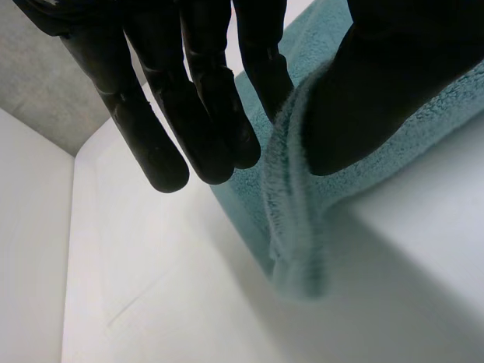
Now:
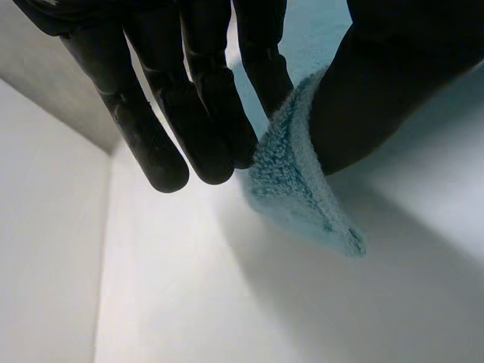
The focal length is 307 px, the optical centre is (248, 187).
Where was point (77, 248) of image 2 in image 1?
[46, 247]
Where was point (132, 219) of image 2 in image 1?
[99, 219]
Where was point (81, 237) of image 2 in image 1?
[49, 236]
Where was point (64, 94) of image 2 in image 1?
[26, 96]
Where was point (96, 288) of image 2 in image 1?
[66, 283]
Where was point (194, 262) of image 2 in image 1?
[157, 256]
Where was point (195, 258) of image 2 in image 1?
[158, 253]
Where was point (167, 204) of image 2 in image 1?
[133, 205]
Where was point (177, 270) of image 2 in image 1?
[142, 264]
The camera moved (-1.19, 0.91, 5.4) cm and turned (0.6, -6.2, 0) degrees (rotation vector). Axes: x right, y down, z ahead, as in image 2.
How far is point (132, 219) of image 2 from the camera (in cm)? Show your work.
In image 1: (99, 219)
Lens distortion: small
Corrected for the turn = (99, 219) rotated by (-0.6, 6.2, 0) degrees = (138, 221)
Parallax in x = 138 - 132 = 6 px, too small to triangulate
Depth by eye ≈ 43.6 cm
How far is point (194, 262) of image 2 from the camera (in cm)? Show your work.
In image 1: (157, 256)
Lens distortion: small
Corrected for the turn = (157, 256) rotated by (-0.6, 6.2, 0) degrees = (192, 258)
Parallax in y = 258 - 262 = -4 px, too small to triangulate
Depth by eye ≈ 28.4 cm
